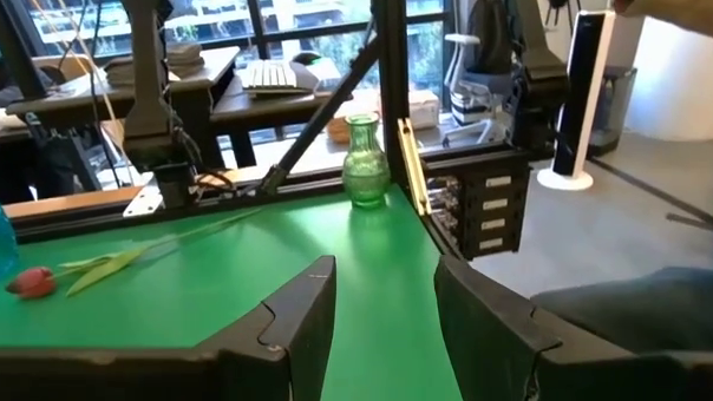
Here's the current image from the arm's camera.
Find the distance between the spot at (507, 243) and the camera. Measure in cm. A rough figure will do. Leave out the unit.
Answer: 73
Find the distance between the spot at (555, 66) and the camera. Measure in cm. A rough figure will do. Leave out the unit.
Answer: 60
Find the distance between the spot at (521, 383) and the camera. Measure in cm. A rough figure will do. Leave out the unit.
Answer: 7
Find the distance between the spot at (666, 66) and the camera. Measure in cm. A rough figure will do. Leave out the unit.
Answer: 253
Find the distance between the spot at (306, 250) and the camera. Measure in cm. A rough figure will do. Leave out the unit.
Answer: 50
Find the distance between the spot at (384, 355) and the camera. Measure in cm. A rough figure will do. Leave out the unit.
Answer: 35
